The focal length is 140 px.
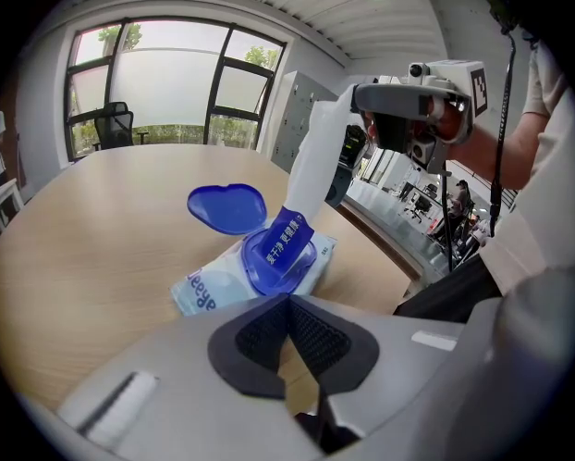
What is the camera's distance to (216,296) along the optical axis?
124mm

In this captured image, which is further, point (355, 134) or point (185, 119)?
point (185, 119)

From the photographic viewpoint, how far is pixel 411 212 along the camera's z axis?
3.750 m

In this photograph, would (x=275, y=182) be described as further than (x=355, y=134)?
No

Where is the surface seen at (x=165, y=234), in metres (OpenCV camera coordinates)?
(-0.200, 0.008, 0.187)

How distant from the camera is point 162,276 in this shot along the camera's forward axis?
141 mm

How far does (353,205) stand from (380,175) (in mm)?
4770

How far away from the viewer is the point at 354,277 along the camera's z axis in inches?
9.31

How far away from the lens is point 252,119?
2.179 m

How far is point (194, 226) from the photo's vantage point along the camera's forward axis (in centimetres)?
22.1

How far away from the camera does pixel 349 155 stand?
45.32 inches

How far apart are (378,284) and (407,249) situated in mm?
2255

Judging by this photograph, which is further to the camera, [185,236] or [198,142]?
[198,142]

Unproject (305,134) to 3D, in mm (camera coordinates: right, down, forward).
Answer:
(313, -1645, 2097)

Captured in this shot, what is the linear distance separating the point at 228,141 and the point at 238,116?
502 millimetres

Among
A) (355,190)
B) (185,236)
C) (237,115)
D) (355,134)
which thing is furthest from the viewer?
(355,190)

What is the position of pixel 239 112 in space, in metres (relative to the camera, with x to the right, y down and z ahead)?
(-0.861, -2.134, 1.984)

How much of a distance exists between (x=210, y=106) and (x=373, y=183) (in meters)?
6.431

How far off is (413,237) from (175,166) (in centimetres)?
325.5

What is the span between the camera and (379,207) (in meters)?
2.659

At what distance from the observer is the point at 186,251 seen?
0.180m

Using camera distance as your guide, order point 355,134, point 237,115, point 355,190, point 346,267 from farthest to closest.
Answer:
1. point 355,190
2. point 237,115
3. point 355,134
4. point 346,267

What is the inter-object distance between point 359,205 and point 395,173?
5021 mm
